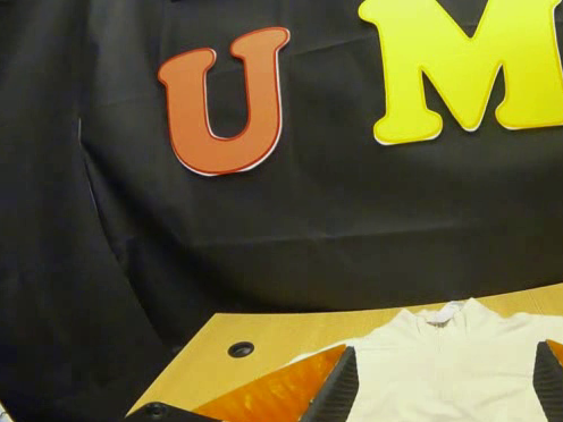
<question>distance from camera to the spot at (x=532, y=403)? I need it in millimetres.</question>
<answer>Roughly 281 millimetres</answer>
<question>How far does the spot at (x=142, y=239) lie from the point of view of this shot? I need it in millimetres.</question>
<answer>Roughly 848 millimetres</answer>
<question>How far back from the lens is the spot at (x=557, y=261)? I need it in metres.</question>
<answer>Roughly 0.499 metres</answer>
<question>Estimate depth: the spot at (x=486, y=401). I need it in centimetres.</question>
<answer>Roughly 31.9 centimetres</answer>
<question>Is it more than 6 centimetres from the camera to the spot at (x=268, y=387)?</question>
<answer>Yes</answer>
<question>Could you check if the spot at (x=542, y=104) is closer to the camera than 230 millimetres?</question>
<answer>No</answer>
